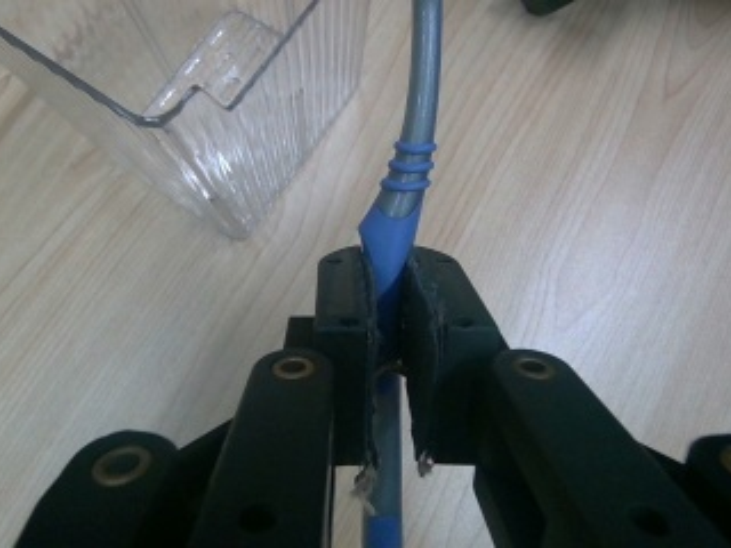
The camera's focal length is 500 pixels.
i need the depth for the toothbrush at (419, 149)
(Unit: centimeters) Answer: 9.3 centimeters
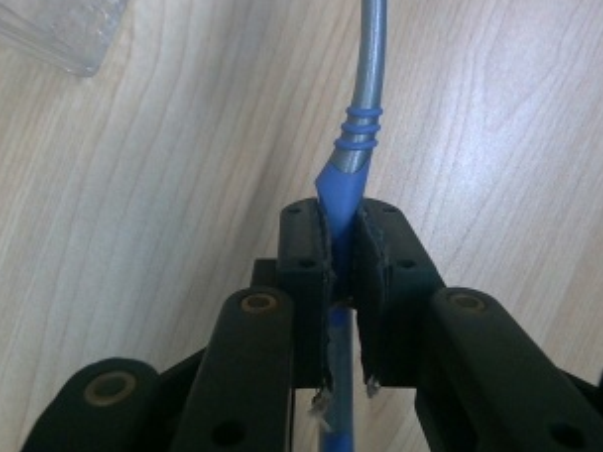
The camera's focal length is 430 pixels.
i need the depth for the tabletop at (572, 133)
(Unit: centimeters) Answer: 14.8 centimeters
